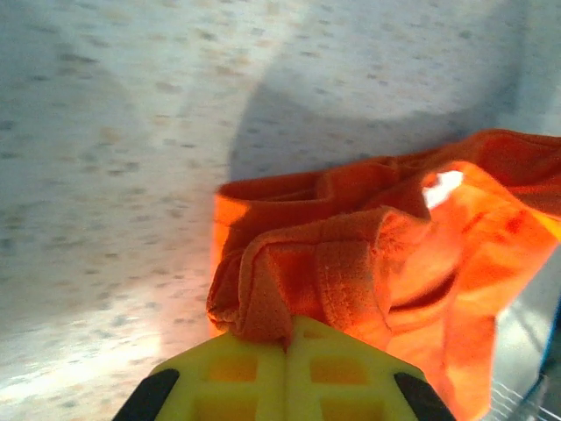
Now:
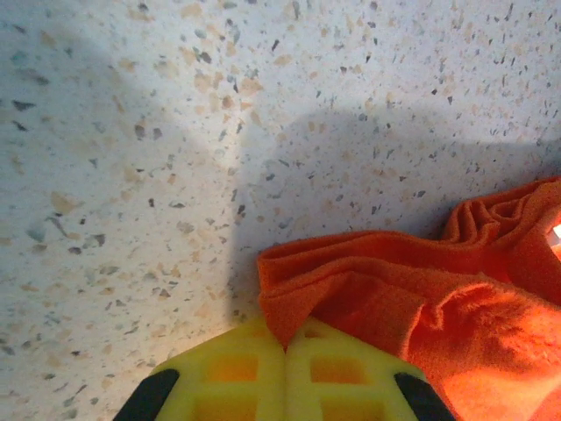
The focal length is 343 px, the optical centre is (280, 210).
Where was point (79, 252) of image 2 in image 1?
[117, 174]
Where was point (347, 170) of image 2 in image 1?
[309, 131]
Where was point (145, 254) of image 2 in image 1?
[163, 181]
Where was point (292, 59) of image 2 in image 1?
[270, 43]
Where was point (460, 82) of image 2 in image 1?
[391, 71]
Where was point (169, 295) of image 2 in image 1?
[179, 216]
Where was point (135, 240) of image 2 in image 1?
[157, 170]
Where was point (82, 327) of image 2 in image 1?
[116, 235]
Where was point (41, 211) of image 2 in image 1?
[94, 140]
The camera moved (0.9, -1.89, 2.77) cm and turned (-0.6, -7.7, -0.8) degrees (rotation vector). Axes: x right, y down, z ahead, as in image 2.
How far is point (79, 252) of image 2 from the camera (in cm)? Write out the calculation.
In image 1: (117, 174)
Lens distortion: small
Corrected for the turn = (117, 174) rotated by (0.6, 7.7, 0.8) degrees = (171, 170)
Disparity in x = 171 − 79 = 92 px
Pixels from centre = 171 − 280 = -109 px
Depth = (focal length × move right − pixels from centre × move ahead) / disparity = (343 × 0.9 − (-109) × 2.77) / 92 = (308.7 − (-301.93)) / 92 = 610.63 / 92 = 6.6 cm
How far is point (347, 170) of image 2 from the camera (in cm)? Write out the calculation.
In image 1: (309, 131)
Lens distortion: small
Corrected for the turn = (309, 131) rotated by (0.6, 7.7, 0.8) degrees = (358, 126)
Disparity in y = 126 − 170 = -44 px
Pixels from centre = 126 − 210 = -84 px
Depth = (focal length × move down − pixels from centre × move ahead) / disparity = (343 × (-1.89) − (-84) × 2.77) / (-44) = (-648.27 − (-232.68)) / (-44) = -415.59 / (-44) = 9.4 cm
